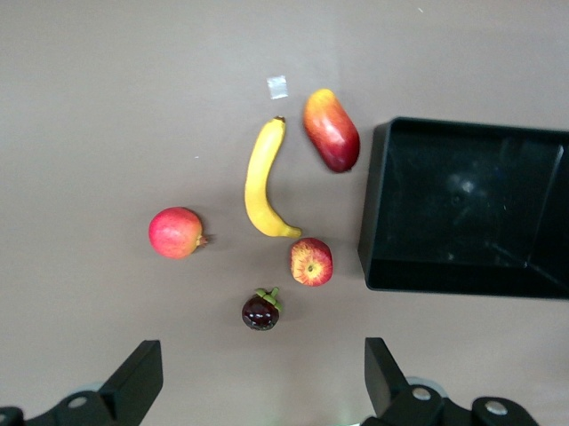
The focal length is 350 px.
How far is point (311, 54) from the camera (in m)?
0.498
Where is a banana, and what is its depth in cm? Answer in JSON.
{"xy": [265, 219], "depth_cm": 53.0}
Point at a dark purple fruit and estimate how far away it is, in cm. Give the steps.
Position in the image: (261, 310)
Endpoints: (260, 288), (262, 330)
Span in pixels = sqrt((262 - 260)**2 + (330 - 288)**2) = 42 px
Physical span ~ 6.7 cm
Depth = focal length * physical span / span in pixels = 350 * 6.7 / 42 = 55.8 cm
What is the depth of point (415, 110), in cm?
52.3
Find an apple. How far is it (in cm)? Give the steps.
Position in the image: (311, 255)
Endpoints: (311, 238), (311, 286)
Span in pixels = 286 - 238 = 48 px
Physical span ~ 7.4 cm
Depth = focal length * physical span / span in pixels = 350 * 7.4 / 48 = 54.0 cm
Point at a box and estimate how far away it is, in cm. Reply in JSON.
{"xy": [467, 206], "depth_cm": 56.4}
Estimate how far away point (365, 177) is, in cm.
55.0
